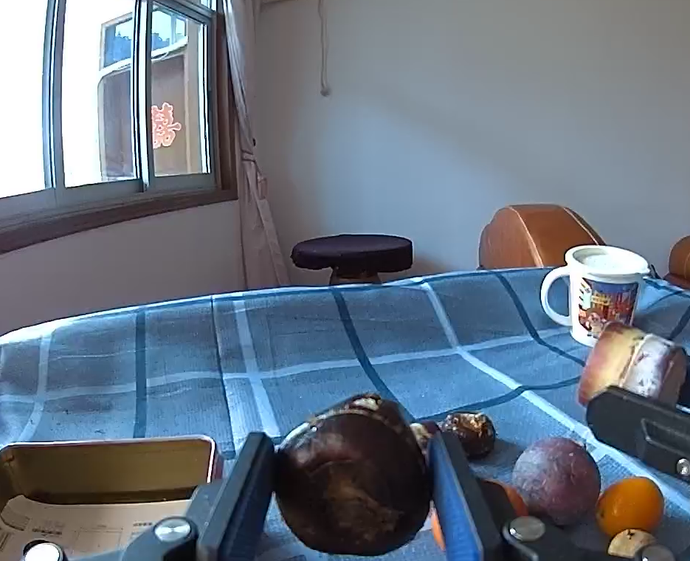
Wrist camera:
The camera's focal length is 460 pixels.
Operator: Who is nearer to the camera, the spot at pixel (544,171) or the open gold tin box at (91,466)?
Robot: The open gold tin box at (91,466).
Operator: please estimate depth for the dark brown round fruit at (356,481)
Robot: Roughly 0.10 m.
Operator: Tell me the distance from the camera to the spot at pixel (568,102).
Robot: Roughly 2.20 m.
